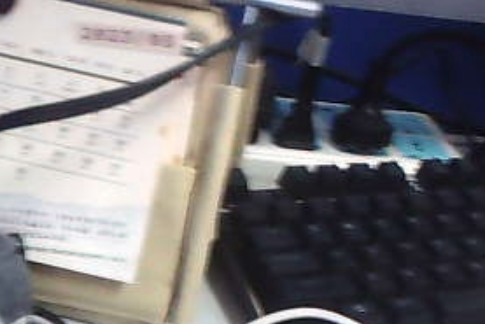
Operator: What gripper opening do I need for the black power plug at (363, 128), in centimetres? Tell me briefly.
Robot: I'd estimate 3.2 centimetres.
